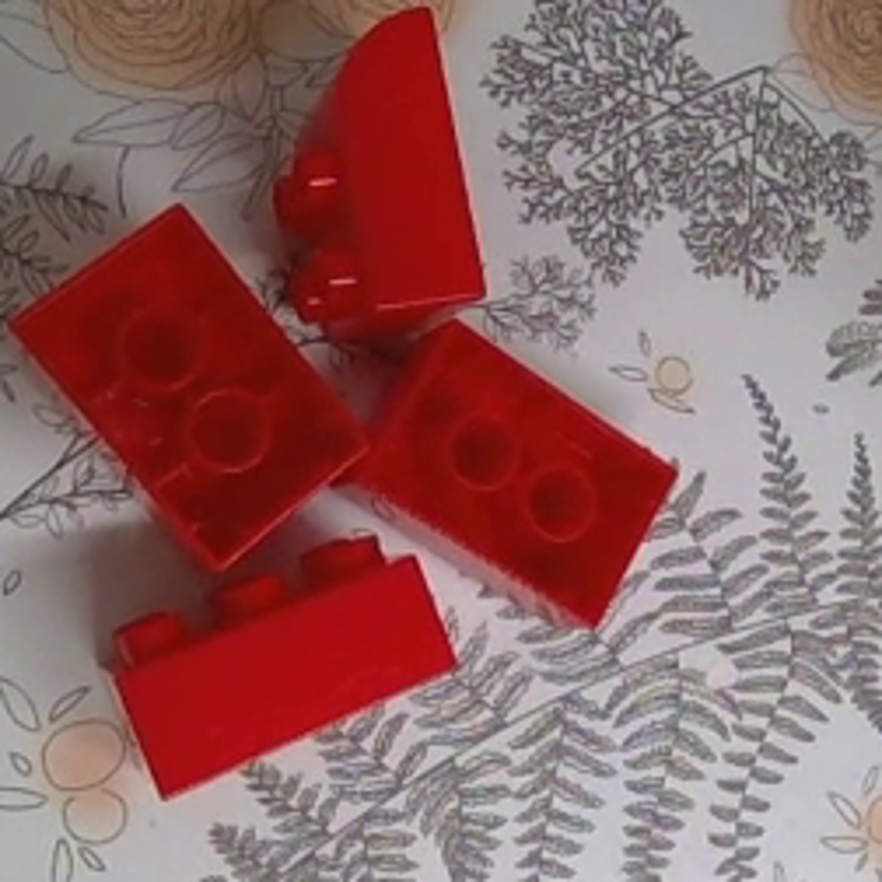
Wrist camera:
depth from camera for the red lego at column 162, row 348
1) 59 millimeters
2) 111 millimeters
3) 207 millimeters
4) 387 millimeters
3
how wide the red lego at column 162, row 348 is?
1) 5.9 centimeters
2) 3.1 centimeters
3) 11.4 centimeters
2
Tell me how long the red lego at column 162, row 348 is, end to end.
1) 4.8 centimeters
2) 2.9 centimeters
1
